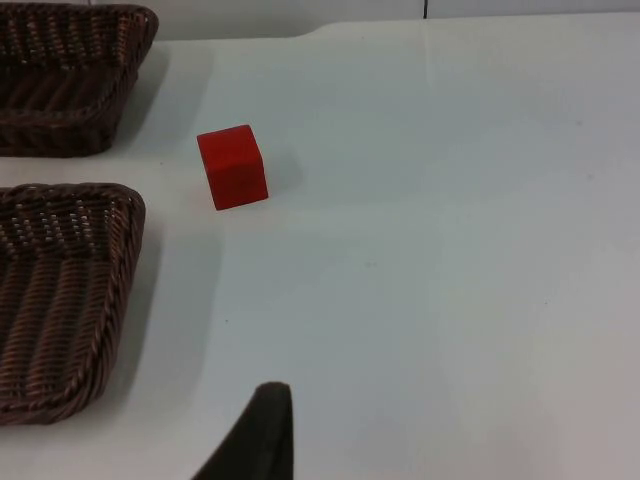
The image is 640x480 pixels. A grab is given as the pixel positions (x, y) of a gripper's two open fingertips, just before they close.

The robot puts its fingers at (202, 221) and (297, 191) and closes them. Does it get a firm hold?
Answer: No

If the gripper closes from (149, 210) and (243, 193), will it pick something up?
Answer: No

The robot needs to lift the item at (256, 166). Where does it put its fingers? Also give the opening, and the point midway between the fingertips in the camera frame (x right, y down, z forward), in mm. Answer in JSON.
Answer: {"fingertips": [[195, 181], [271, 163]], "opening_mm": 70, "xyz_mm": [-76, -77, 549]}

